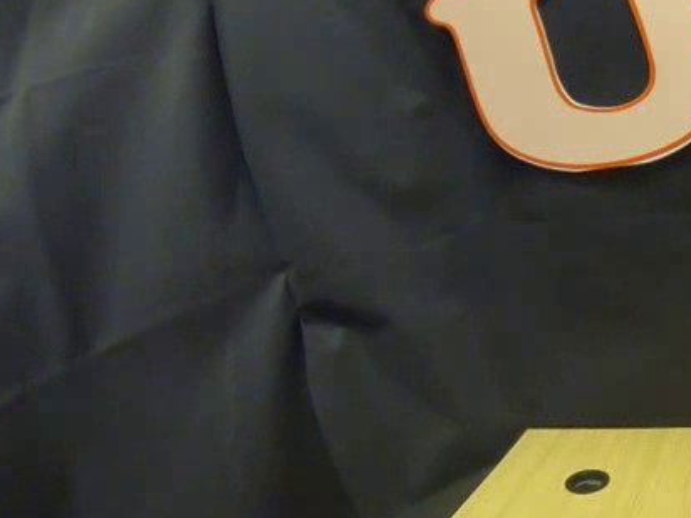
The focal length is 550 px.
Q1. Please determine how far apart the spot at (264,109) and the spot at (188,155) are. Use cm. Tell me briefly.
A1. About 12.7 cm apart.

Q2. Checking: how far is the spot at (254,153) from the spot at (155,136) in cm? Tell me briefly.
A2. About 15.4 cm, straight-line.

Q3. Is the spot at (188,155) more remote from the camera than the spot at (616,9)? Reply YES or NO.
A3. YES

Q4. Work out how far the spot at (254,153) is from the camera's viewpoint. Use cm. Tell me briefly.
A4. Somewhere near 78.2 cm.

Q5. Tell me the distance between the camera and the spot at (155,136). Use cm. Tell me briefly.
A5. Around 71.8 cm.

Q6. the depth at the spot at (613,414) in cm? Tell me briefly.
A6. Roughly 61.3 cm from the viewpoint.

